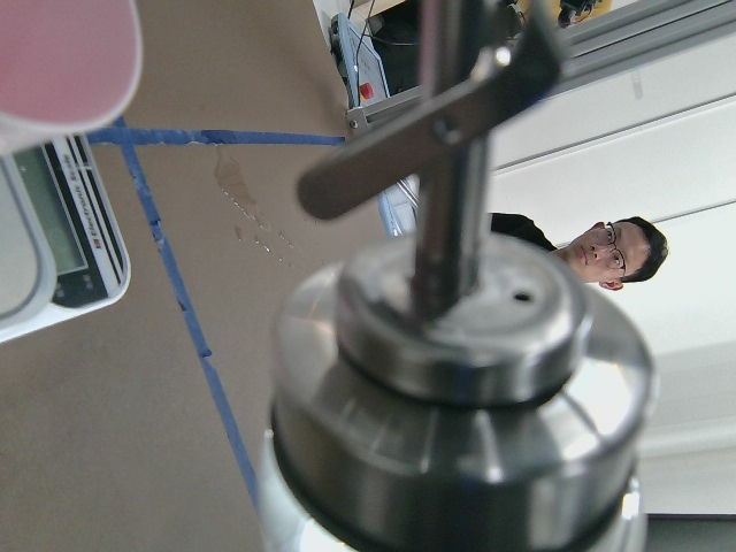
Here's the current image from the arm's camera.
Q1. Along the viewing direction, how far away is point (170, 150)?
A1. Depth: 32.2 cm.

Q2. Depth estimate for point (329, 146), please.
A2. Roughly 56.7 cm from the viewpoint.

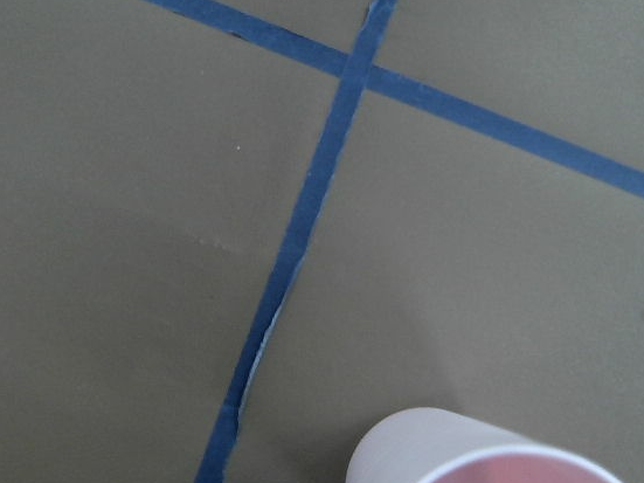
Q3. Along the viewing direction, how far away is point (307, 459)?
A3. Depth: 19.9 cm.

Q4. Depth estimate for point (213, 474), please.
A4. Roughly 19.4 cm from the viewpoint.

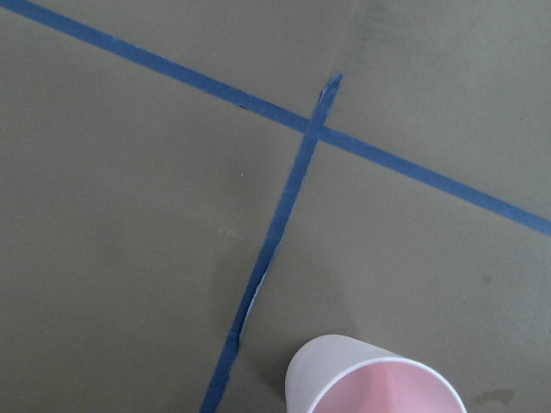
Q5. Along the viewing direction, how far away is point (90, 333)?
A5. Depth: 22.7 cm.

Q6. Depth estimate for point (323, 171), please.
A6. Roughly 25.3 cm from the viewpoint.

